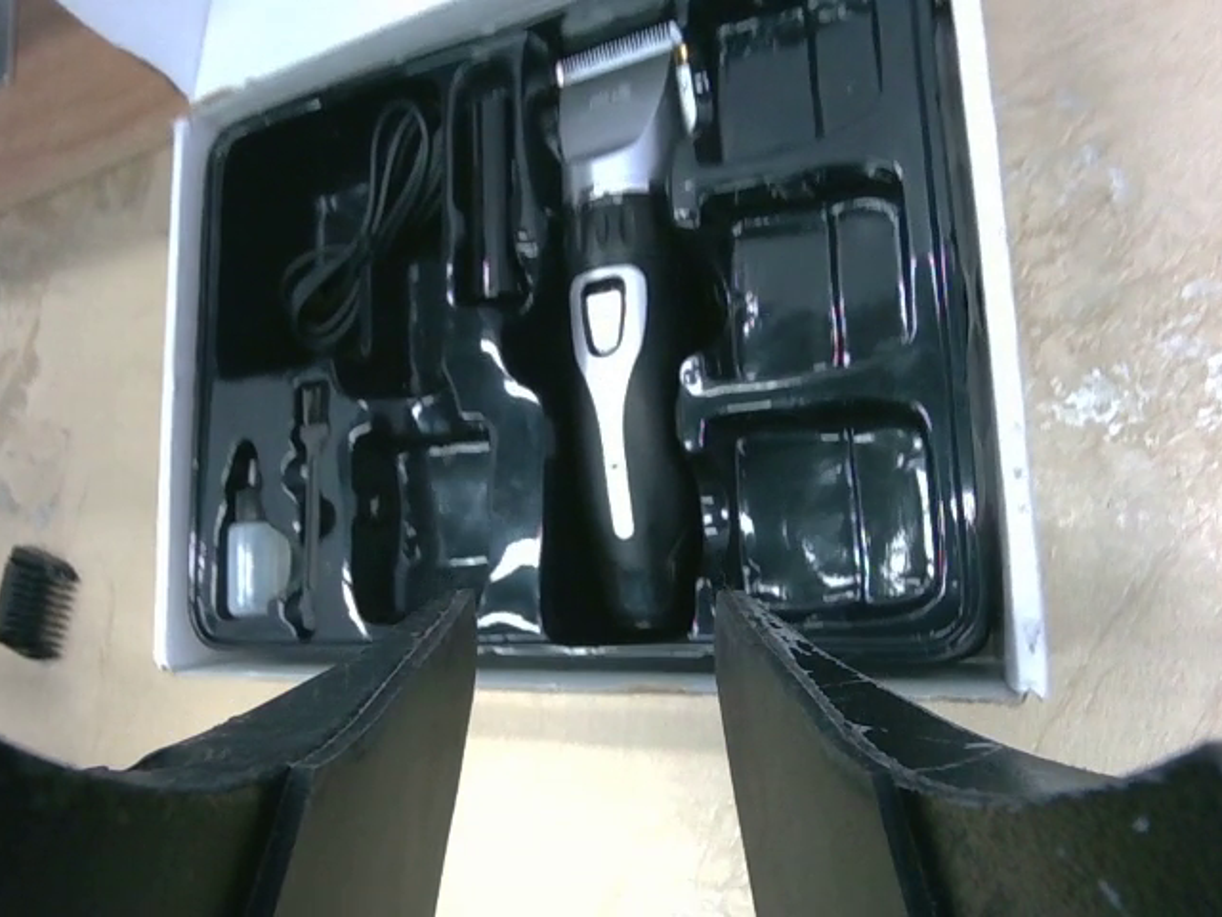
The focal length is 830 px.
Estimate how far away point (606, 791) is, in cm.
27.4
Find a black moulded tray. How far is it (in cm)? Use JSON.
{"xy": [837, 434], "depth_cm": 20.6}
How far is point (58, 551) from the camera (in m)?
0.415
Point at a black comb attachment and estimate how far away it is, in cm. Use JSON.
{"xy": [37, 577], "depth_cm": 40.7}
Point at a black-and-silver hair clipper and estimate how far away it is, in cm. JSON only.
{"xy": [629, 109], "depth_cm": 24.2}
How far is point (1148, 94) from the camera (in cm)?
22.5
